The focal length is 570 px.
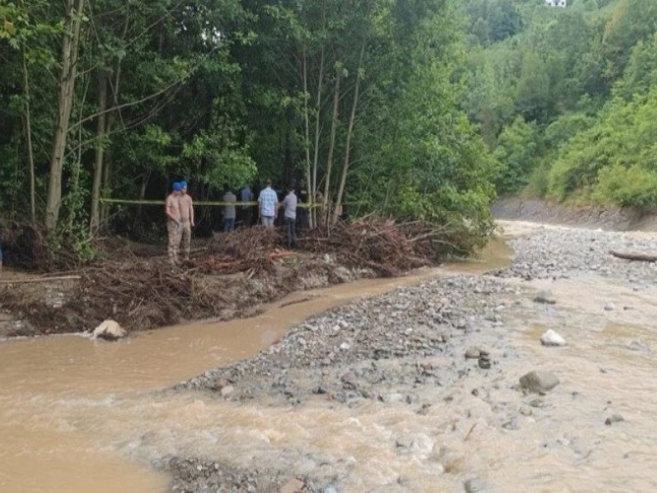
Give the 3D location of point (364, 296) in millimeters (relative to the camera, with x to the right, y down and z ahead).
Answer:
(775, 1061, 12242)

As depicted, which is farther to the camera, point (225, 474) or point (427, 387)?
point (427, 387)

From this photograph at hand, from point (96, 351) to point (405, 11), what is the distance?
12905 mm

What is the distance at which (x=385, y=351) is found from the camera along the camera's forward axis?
25.5ft

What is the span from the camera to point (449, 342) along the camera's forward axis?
27.1 feet

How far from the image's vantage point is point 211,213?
19530 mm

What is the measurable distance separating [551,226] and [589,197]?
4232 mm

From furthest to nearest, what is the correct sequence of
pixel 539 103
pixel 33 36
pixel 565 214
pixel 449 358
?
1. pixel 539 103
2. pixel 565 214
3. pixel 33 36
4. pixel 449 358

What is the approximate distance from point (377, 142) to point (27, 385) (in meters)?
14.1

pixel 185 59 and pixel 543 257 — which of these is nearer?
pixel 185 59

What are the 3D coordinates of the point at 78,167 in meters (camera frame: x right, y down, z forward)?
(-5.64, -1.79, 12.78)

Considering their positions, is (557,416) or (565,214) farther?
(565,214)

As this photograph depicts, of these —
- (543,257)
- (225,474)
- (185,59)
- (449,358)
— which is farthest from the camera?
(543,257)

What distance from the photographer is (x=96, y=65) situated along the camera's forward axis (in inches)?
471

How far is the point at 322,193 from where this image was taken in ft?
65.3

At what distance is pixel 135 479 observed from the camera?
176 inches

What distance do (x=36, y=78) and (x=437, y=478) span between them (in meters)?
12.3

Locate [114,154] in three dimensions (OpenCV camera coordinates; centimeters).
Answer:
(-570, -245, 1513)

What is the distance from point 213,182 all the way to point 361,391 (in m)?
10.5

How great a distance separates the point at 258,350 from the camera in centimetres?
827

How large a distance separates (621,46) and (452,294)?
61.4 m

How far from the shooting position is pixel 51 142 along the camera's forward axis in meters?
13.3

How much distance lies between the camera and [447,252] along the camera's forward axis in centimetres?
1868
